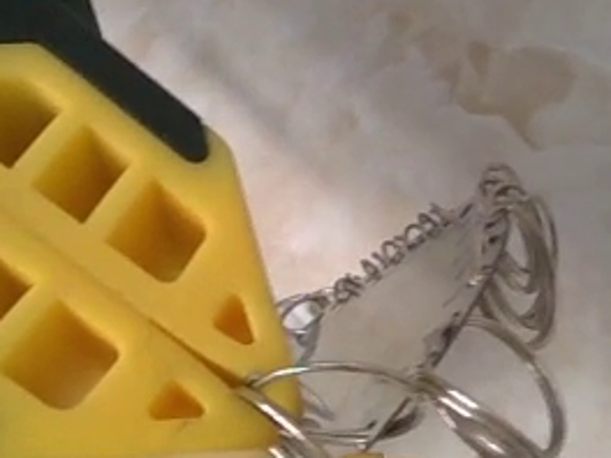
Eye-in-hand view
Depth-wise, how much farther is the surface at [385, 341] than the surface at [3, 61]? Approximately 13.5 centimetres
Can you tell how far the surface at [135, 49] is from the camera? Approximately 37.7 centimetres
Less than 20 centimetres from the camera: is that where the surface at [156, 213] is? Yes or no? Yes
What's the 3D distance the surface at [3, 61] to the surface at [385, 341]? Approximately 15.6 centimetres
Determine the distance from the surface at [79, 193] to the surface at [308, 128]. Approximately 18.3 centimetres
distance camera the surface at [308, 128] Approximately 29.9 centimetres
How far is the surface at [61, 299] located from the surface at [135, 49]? Approximately 28.1 centimetres
